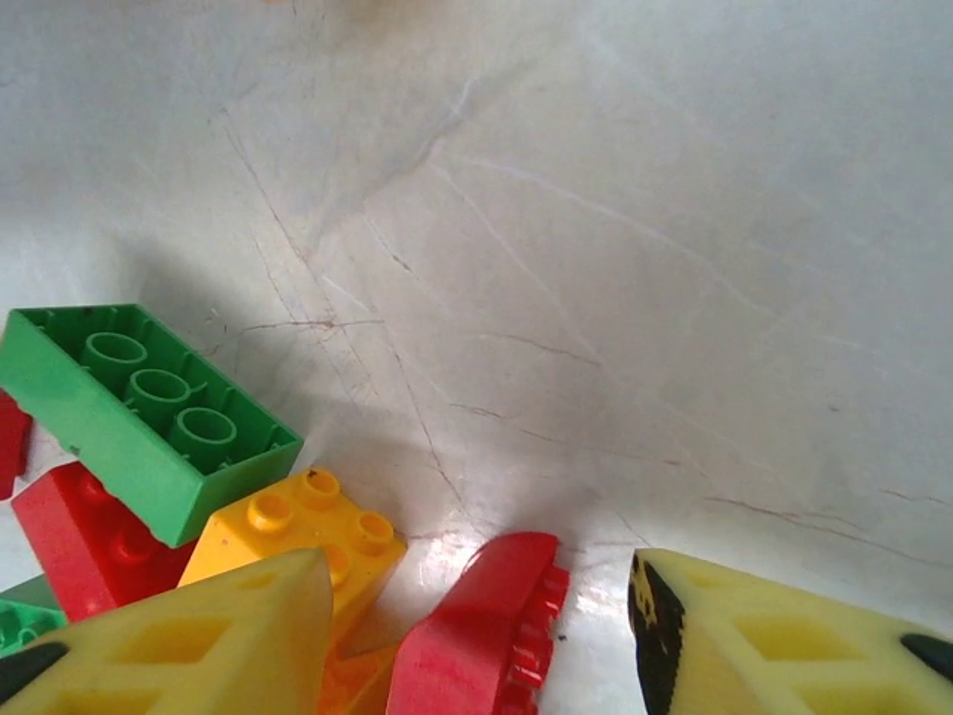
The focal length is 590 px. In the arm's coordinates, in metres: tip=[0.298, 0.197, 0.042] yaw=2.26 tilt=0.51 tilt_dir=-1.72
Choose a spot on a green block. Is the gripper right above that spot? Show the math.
Green block: pixel (142, 410)
Where the gripper would land: (531, 514)
Gap right in the picture ~ -0.084 m
Gap up in the picture ~ 0.022 m
Picture right, in the arm's axes = (cos(yaw), sin(yaw)) = (cos(2.26), sin(2.26)) = (-0.636, 0.772)
Picture up, in the arm's axes = (-sin(yaw), cos(yaw)) = (-0.772, -0.636)
Move = gap right * picture right + gap up * picture up = -0.084 * (-0.636, 0.772) + 0.022 * (-0.772, -0.636) = (0.036, -0.079) m
Goal = tip + move = (0.298, 0.197) + (0.036, -0.079) = (0.334, 0.118) m
Distance to move = sqrt(0.036**2 + (-0.079)**2) = 0.087 m
Lined up (within 0.02 m)? 0.087 >= 0.02, so no
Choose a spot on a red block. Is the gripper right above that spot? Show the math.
Red block: pixel (82, 545)
Where the gripper would land: (531, 514)
Gap right in the picture ~ -0.096 m
Gap up in the picture ~ -0.008 m
Picture right, in the arm's axes = (cos(yaw), sin(yaw)) = (cos(2.26), sin(2.26)) = (-0.636, 0.772)
Picture up, in the arm's axes = (-sin(yaw), cos(yaw)) = (-0.772, -0.636)
Move = gap right * picture right + gap up * picture up = -0.096 * (-0.636, 0.772) + (-0.008) * (-0.772, -0.636) = (0.067, -0.069) m
Goal = tip + move = (0.298, 0.197) + (0.067, -0.069) = (0.365, 0.128) m
Distance to move = sqrt(0.067**2 + (-0.069)**2) = 0.096 m
Lined up (within 0.02 m)? 0.096 >= 0.02, so no
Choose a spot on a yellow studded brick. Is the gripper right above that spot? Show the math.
Yellow studded brick: pixel (307, 531)
Where the gripper would land: (531, 514)
Gap right in the picture ~ -0.043 m
Gap up in the picture ~ -0.002 m
Picture right, in the arm's axes = (cos(yaw), sin(yaw)) = (cos(2.26), sin(2.26)) = (-0.636, 0.772)
Picture up, in the arm's axes = (-sin(yaw), cos(yaw)) = (-0.772, -0.636)
Move = gap right * picture right + gap up * picture up = -0.043 * (-0.636, 0.772) + (-0.002) * (-0.772, -0.636) = (0.029, -0.032) m
Goal = tip + move = (0.298, 0.197) + (0.029, -0.032) = (0.327, 0.165) m
Distance to move = sqrt(0.029**2 + (-0.032)**2) = 0.043 m
Lined up (within 0.02 m)? 0.043 >= 0.02, so no
